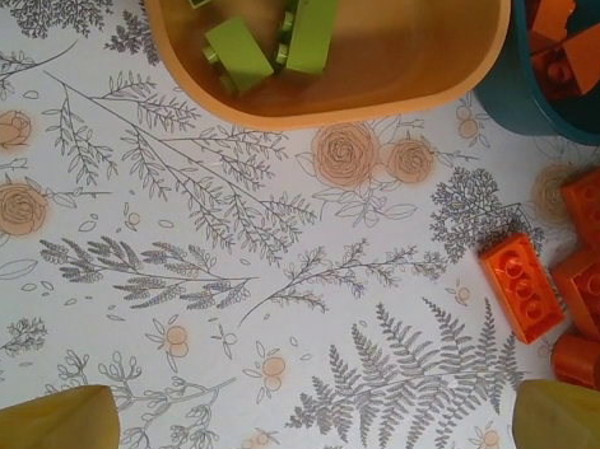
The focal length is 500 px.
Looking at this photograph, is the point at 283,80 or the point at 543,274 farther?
the point at 543,274

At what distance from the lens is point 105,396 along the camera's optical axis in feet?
0.294

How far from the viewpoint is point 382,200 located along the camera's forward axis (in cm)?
29.3

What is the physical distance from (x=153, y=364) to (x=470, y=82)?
21.8 cm

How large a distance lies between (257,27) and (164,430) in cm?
22.7

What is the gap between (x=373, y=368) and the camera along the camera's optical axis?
0.299 m

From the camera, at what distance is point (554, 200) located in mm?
318

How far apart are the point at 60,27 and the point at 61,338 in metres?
0.160

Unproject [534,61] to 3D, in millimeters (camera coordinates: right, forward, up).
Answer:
(142, 297, 99)

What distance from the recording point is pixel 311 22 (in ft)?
0.787

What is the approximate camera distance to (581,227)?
0.317 m

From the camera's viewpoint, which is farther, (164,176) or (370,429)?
(370,429)

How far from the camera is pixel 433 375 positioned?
30.9 centimetres

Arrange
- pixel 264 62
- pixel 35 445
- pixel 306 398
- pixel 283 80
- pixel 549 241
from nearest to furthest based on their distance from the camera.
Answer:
pixel 35 445, pixel 264 62, pixel 283 80, pixel 306 398, pixel 549 241

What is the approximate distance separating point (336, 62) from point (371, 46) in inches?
0.89

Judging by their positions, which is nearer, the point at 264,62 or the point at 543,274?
the point at 264,62

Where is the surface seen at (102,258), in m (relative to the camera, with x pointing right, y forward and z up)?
(-0.104, 0.261, -0.018)

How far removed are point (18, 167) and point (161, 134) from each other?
0.072 metres

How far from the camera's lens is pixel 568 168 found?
319 mm

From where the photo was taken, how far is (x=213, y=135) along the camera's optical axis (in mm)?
269

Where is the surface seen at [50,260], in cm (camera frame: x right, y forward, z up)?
(-12.8, 25.6, -1.8)

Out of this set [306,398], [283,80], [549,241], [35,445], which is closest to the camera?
[35,445]

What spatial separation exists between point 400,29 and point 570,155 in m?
0.140
